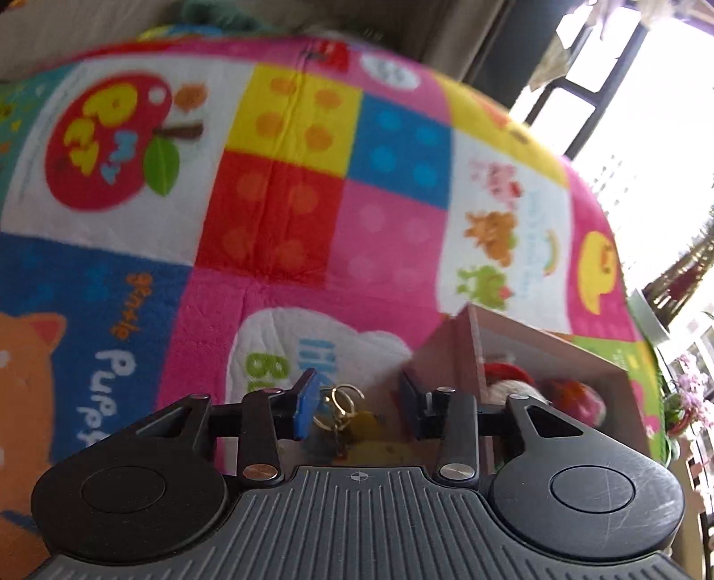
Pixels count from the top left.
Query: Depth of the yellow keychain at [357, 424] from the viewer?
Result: 6.9 in.
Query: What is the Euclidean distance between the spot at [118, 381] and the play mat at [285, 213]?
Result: 6.5 in.
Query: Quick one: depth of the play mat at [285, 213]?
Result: 9.5 in.
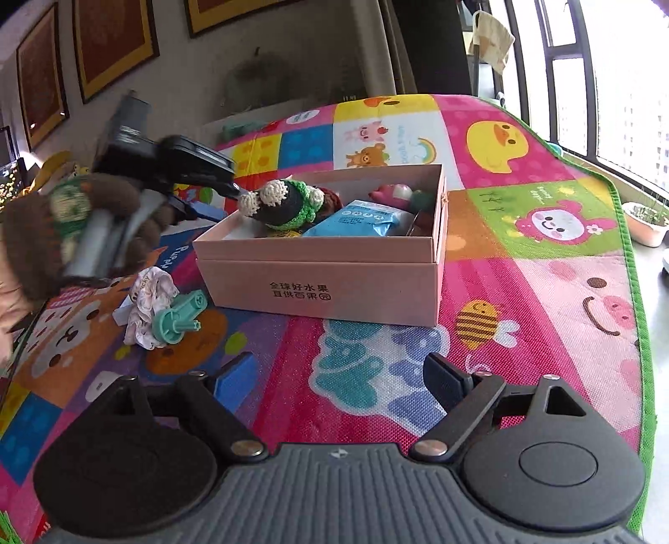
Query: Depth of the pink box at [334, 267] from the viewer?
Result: 8.1 in.
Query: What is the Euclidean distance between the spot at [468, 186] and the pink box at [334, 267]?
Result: 12.7 in.
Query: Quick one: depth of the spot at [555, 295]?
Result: 8.4 in.
